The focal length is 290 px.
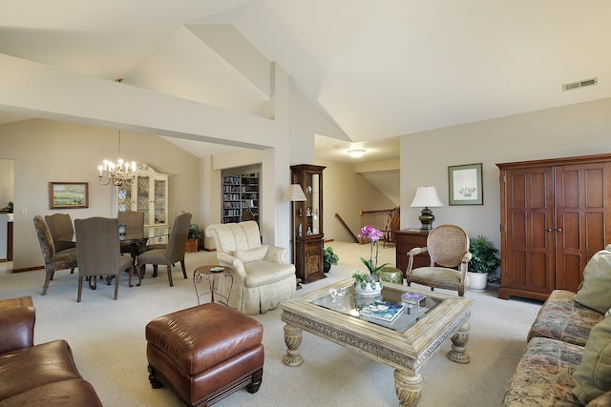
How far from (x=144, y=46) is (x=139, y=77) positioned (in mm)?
1541

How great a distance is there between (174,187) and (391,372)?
690 cm

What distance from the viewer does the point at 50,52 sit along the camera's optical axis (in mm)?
3312

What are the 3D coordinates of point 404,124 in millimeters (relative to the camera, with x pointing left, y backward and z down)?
(-1730, -5141, -1387)

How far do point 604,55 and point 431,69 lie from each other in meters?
1.73

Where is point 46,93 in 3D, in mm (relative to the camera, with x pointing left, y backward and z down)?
(2462, -2789, -1043)

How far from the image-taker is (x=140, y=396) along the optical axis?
1.96 m

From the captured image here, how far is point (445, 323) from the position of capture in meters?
2.00

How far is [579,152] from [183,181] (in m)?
7.79

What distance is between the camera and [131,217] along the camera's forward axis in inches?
226

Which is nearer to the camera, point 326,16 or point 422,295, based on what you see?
point 422,295

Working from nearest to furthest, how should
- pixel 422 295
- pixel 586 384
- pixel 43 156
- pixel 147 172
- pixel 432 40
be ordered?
pixel 586 384 < pixel 422 295 < pixel 432 40 < pixel 43 156 < pixel 147 172

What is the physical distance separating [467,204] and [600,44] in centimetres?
241

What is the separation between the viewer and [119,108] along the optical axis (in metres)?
3.19

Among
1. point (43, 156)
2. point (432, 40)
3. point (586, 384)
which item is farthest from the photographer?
point (43, 156)

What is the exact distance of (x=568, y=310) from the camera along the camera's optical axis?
2.21m

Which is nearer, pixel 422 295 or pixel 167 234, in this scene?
pixel 422 295

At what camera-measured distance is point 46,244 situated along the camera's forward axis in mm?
4098

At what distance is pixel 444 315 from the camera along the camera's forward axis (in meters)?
2.12

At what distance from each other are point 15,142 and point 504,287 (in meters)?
8.47

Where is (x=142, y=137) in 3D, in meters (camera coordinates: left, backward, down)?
(3.85, -6.94, -1.56)

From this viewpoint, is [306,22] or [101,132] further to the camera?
[101,132]

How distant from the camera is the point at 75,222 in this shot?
365 cm
